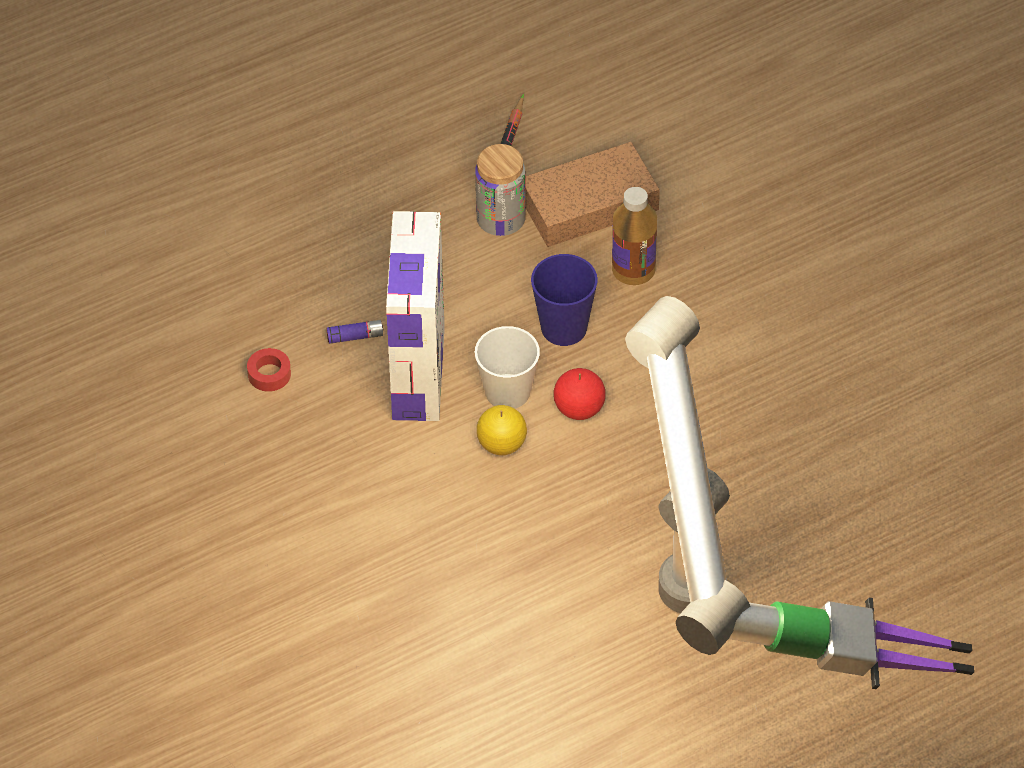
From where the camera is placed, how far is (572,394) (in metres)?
4.87

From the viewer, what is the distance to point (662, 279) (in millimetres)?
5055

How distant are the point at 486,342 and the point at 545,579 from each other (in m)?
0.33

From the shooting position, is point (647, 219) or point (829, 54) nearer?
point (647, 219)

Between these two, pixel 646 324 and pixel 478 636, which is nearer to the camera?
pixel 646 324

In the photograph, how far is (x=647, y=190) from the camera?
16.699ft

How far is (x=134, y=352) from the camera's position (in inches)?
196.41

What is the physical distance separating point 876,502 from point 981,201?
1.676 feet

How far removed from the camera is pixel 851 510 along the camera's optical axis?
4.83m

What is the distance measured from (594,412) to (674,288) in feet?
0.81

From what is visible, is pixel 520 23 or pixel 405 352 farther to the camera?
pixel 520 23

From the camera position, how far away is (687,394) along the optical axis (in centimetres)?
438.2

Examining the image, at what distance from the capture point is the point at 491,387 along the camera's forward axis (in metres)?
4.89

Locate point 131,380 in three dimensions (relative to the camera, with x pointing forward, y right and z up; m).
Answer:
(4.961, -0.481, 0.004)

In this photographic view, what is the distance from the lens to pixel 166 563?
478.9 cm

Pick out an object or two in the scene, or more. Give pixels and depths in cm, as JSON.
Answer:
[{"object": "cup", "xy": [564, 297], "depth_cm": 500.4}]

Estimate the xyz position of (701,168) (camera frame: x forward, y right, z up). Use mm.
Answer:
(5169, 249, 284)

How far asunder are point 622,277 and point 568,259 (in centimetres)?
11.3
